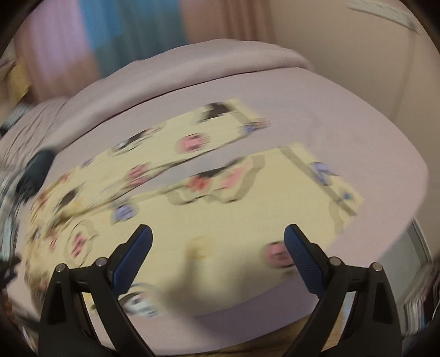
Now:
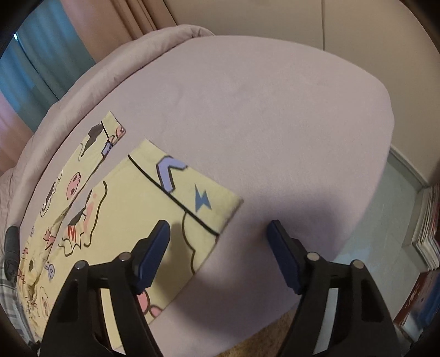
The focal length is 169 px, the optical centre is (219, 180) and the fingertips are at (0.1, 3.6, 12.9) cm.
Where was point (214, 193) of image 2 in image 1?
[356, 196]
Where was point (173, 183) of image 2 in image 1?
[331, 180]
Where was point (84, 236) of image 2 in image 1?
[228, 191]
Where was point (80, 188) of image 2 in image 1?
[211, 149]
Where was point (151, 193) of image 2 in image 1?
[306, 180]
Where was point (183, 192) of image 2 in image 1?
[336, 188]
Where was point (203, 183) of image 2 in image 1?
[348, 188]
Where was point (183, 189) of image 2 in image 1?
[335, 187]
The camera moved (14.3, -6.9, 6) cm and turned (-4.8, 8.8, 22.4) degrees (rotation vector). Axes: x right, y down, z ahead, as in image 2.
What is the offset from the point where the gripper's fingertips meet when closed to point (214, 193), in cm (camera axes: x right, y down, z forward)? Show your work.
In image 1: (356, 196)
Lens distortion: too large to triangulate
Depth by eye ≈ 13.4 cm
Right of the camera = (x − centre x) × depth ÷ focal length = (214 − 219) × 13.4 ÷ 169 = -0.4 cm
Down from the camera = (y − centre y) × depth ÷ focal length = (193 − 180) × 13.4 ÷ 169 = 1.0 cm
Offset = (right, down, depth) − fingertips = (-0.4, 1.0, 13.4) − (0.1, 3.6, 12.9) = (-0.5, -2.6, 0.5) cm
Between the fingers? no
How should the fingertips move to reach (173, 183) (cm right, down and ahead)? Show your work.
In image 1: (331, 180)
Lens distortion: too large to triangulate
Depth by eye ≈ 14.7 cm
Right of the camera = (x − centre x) × depth ÷ focal length = (173 − 219) × 14.7 ÷ 169 = -4.0 cm
Down from the camera = (y − centre y) × depth ÷ focal length = (183 − 180) × 14.7 ÷ 169 = 0.3 cm
Offset = (right, down, depth) − fingertips = (-4.0, 0.3, 14.7) − (0.1, 3.6, 12.9) = (-4.1, -3.3, 1.8) cm
Between the fingers? no
